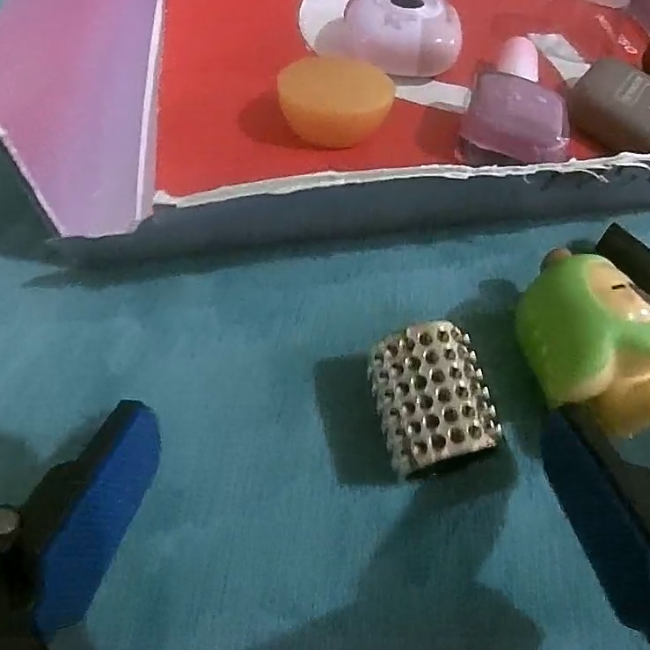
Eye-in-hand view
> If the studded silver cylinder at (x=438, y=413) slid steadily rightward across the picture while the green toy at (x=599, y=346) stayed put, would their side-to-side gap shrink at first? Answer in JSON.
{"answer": "yes"}
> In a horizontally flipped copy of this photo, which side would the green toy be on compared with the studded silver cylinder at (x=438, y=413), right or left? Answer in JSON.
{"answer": "left"}
